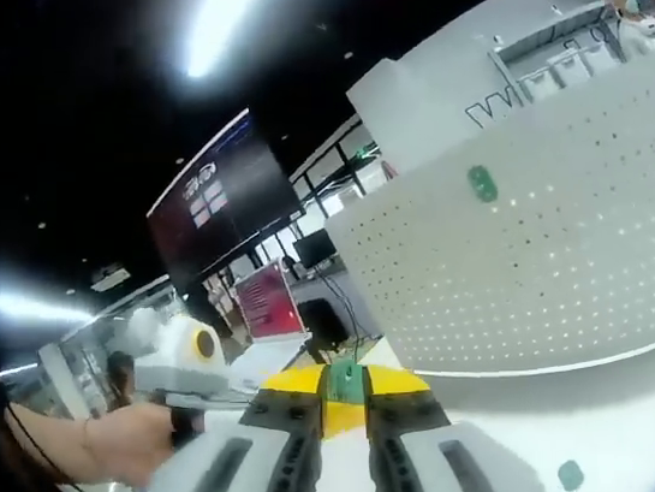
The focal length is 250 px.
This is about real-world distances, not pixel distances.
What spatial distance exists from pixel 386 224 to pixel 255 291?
610 millimetres

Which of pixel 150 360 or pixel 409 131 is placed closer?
pixel 150 360

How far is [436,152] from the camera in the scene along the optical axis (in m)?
2.441

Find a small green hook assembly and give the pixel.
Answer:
[345,381]

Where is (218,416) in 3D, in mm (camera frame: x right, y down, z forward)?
(-67, 102, 117)

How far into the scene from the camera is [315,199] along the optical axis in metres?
4.939

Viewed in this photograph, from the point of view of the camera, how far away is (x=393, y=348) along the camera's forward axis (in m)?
0.488

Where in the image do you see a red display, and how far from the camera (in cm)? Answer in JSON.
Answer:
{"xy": [263, 302], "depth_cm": 82.3}

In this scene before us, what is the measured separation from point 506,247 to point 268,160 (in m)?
0.571

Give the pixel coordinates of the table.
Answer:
[638,408]

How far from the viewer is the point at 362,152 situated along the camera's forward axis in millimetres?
3797

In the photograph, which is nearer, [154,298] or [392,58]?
[392,58]

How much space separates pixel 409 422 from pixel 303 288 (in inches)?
115.23

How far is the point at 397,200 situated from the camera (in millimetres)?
345

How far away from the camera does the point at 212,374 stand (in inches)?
6.71

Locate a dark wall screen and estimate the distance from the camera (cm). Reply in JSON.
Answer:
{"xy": [224, 215], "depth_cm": 69.4}

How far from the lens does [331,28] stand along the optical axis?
1.741 metres

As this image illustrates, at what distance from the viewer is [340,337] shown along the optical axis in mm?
2553

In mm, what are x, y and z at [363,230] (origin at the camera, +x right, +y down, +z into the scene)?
(59, -26, 414)

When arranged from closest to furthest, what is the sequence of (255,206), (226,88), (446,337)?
1. (446,337)
2. (255,206)
3. (226,88)

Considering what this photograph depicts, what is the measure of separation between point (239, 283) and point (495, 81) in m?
2.820
